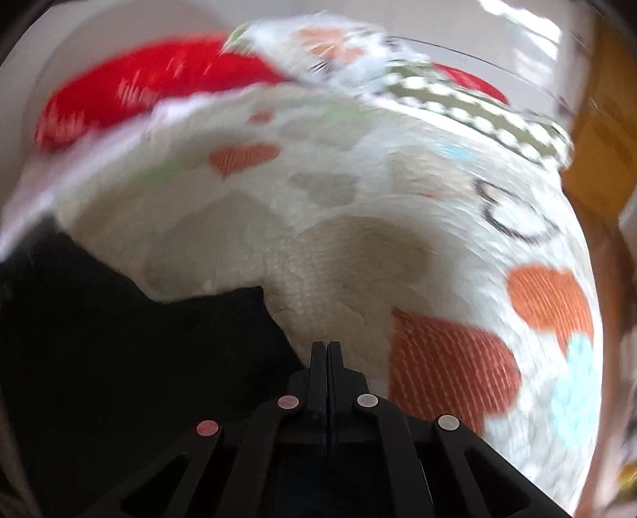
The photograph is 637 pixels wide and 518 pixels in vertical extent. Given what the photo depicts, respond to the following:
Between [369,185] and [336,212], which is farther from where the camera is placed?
[369,185]

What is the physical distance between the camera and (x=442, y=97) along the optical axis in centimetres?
38.9

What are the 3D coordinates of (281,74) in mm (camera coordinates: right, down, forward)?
(-93, -477, 536)

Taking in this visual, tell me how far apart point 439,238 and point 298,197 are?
120mm

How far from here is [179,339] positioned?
11.6cm

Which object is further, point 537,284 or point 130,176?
point 130,176

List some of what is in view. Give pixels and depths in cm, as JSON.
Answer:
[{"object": "pants", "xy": [128, 343], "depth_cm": 10.9}]

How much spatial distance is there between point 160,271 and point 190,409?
0.106 meters

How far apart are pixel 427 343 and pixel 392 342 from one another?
20mm

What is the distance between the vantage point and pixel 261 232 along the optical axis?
0.614ft

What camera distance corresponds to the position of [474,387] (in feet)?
0.353

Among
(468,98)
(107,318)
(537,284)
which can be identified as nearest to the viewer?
(107,318)

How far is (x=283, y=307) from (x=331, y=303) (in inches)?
1.10

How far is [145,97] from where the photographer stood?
49.1 centimetres

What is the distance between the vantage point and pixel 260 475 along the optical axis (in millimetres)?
41

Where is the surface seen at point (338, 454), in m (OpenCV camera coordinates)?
(0.006, 0.054, 0.057)

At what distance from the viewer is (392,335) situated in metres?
0.132

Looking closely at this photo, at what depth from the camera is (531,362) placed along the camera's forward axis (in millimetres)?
111
